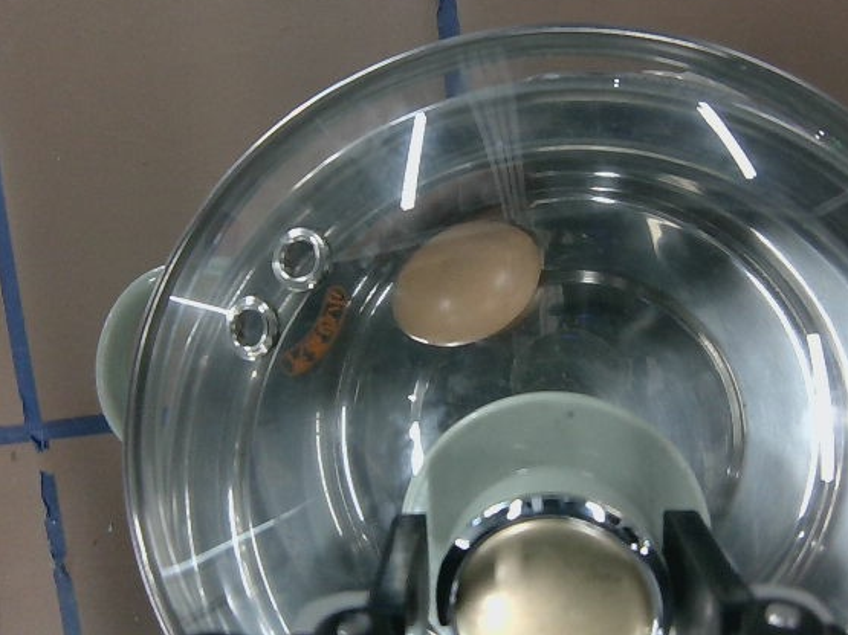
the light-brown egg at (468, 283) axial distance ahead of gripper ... 8.5 centimetres
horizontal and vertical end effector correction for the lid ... right by 3.5 centimetres / up by 7.3 centimetres
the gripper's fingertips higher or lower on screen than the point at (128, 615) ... higher
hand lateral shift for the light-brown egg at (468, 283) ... left by 2.0 centimetres
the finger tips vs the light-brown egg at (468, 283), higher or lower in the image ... lower
